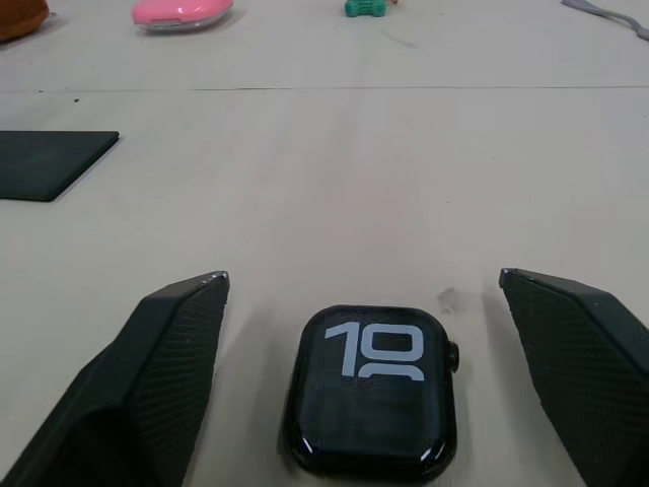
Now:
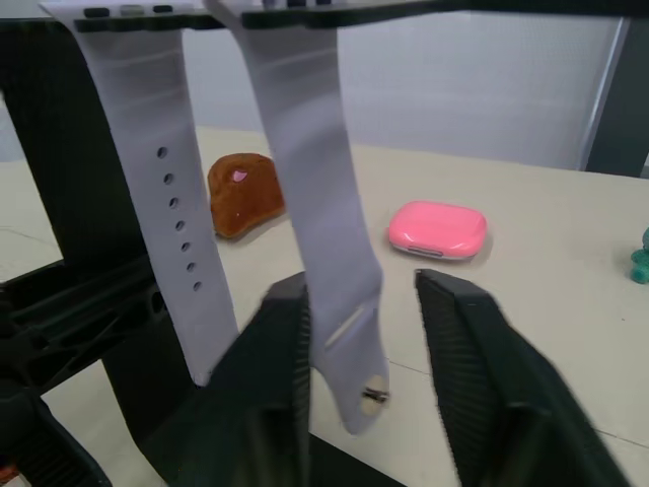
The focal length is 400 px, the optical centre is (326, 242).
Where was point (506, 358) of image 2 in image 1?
on the gripper
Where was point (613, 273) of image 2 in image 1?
[333, 14]
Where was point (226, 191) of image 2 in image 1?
out of view
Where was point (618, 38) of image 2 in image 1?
out of view
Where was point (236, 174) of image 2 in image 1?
out of view
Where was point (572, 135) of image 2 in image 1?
out of view
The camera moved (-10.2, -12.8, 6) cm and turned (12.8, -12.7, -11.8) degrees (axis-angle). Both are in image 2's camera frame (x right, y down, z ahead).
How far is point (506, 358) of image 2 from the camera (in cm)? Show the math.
In image 1: it moves with the camera, so can't triangulate
Depth ≈ 6.2 cm
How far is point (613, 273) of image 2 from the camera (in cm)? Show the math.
In image 1: (333, 14)
Lens distortion: small
Corrected for the turn = (333, 14) rotated by (-12.8, 12.7, 11.8) degrees = (454, 129)
Parallax in x = 454 - 613 = -159 px
Pixels from centre = 454 - 326 = 128 px
Depth = (focal length · move right - pixels from centre · move ahead) / parallax = (400 · (-10.2) - 128 · 6) / (-159) = (-4080 - 768) / (-159) = -4848 / (-159) = 30.5 cm
